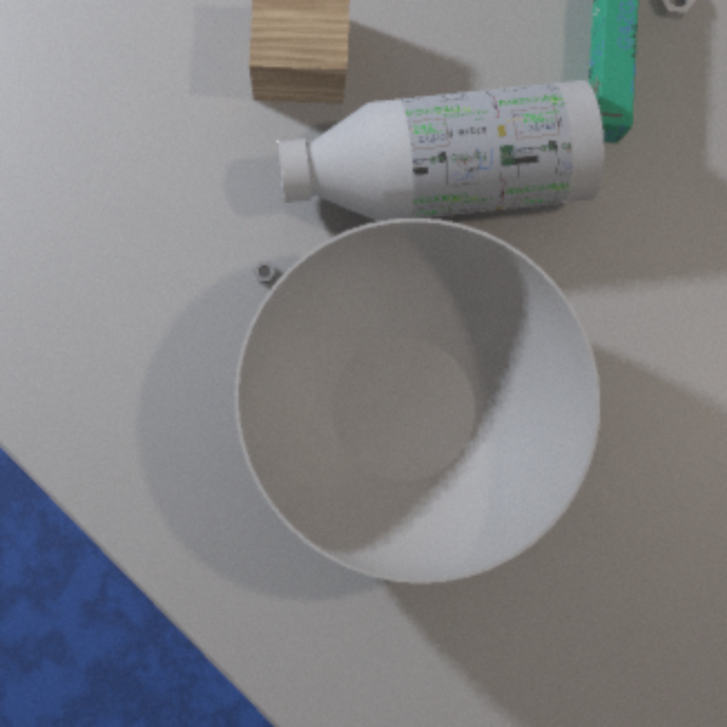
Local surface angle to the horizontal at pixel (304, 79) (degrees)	89
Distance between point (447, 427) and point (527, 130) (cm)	15
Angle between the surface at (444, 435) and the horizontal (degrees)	0
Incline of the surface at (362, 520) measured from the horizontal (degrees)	44
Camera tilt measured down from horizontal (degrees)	83
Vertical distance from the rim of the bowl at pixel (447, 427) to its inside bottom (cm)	7
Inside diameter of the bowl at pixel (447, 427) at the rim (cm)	16
